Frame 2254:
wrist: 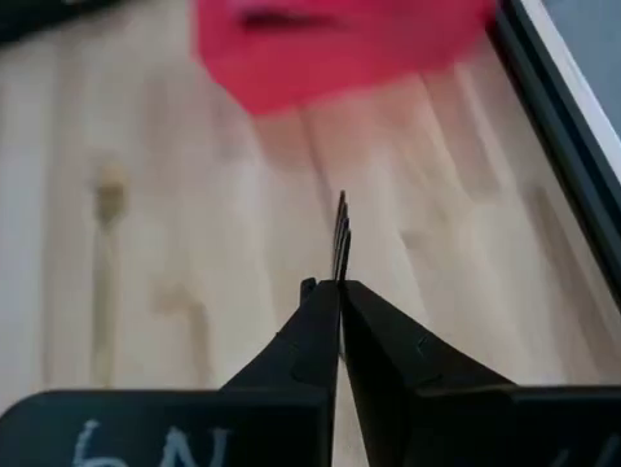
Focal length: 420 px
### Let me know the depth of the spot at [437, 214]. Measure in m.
approximately 0.25 m

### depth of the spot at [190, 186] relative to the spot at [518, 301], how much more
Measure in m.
approximately 0.07 m

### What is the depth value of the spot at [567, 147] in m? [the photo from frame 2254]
approximately 0.24 m

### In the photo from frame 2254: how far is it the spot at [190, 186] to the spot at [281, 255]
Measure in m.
approximately 0.09 m

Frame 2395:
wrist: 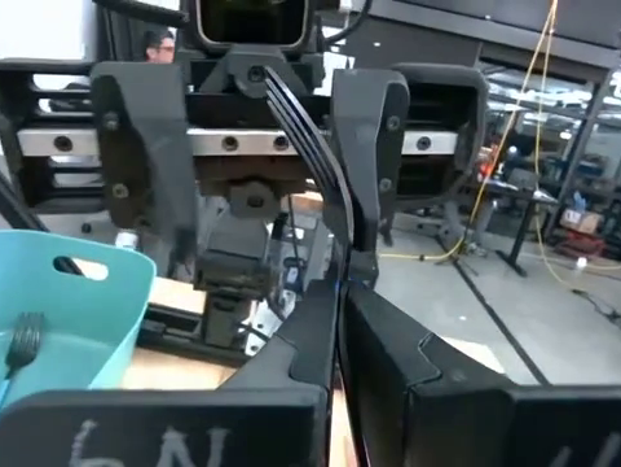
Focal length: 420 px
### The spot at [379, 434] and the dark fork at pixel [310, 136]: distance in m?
approximately 0.08 m

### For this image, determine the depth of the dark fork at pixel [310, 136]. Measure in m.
approximately 0.13 m

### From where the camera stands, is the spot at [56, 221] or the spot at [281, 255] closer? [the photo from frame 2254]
the spot at [281, 255]

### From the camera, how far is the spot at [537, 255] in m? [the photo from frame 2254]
approximately 0.23 m

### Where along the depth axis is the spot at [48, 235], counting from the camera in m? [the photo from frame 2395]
approximately 0.44 m

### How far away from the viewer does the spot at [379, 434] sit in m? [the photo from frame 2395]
approximately 0.08 m

